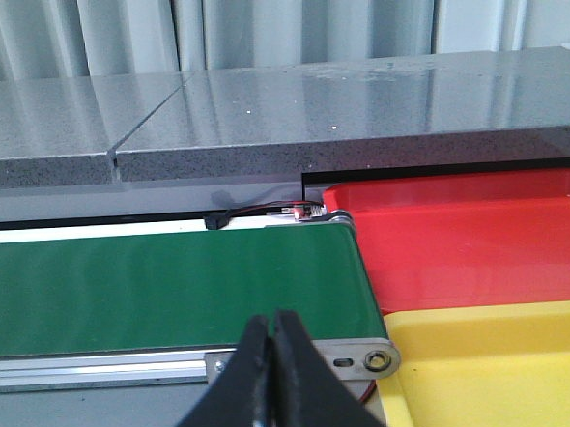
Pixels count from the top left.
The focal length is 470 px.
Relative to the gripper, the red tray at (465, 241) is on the right.
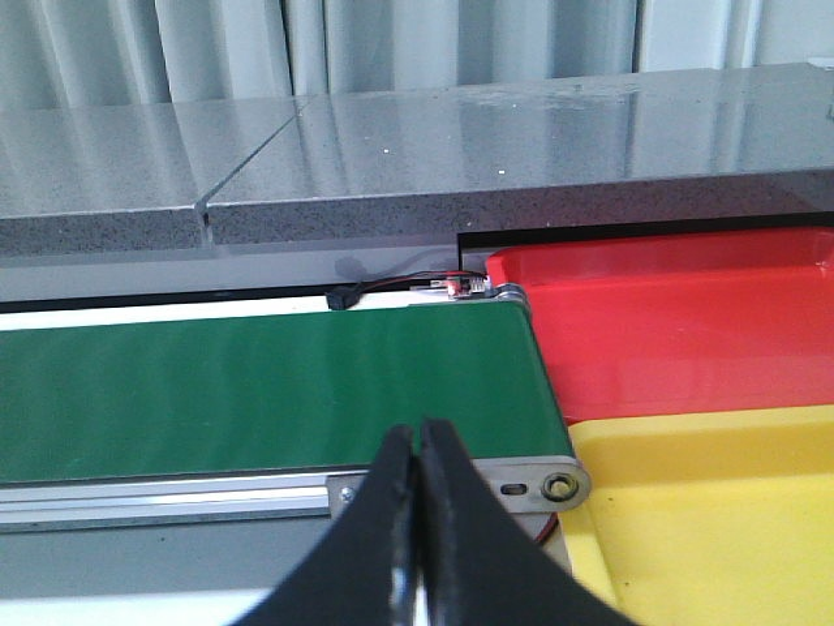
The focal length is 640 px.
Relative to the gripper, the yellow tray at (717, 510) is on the right.
